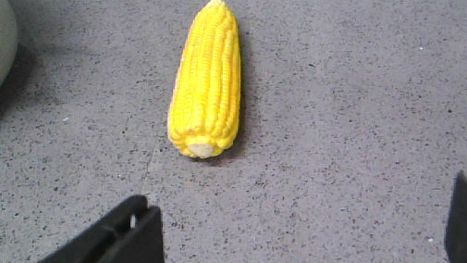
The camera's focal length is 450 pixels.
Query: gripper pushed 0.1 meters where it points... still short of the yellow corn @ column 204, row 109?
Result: Yes
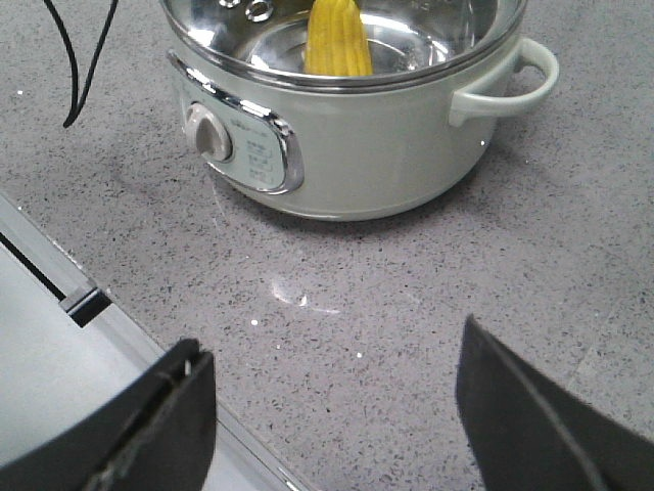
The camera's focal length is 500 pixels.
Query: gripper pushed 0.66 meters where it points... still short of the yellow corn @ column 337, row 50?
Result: No
